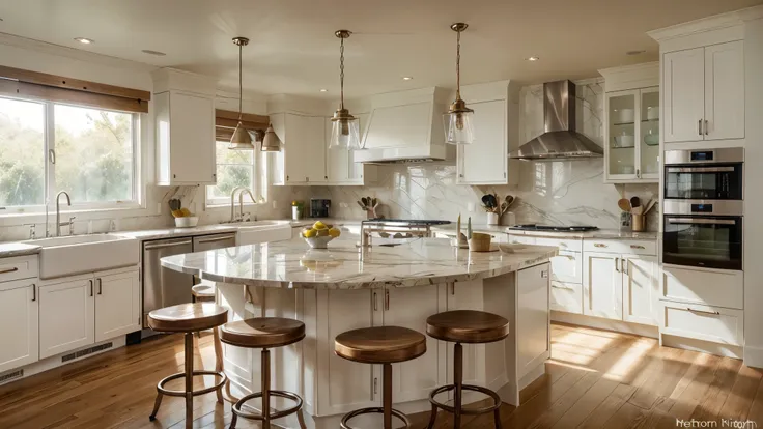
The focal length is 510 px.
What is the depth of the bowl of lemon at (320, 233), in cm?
354.3
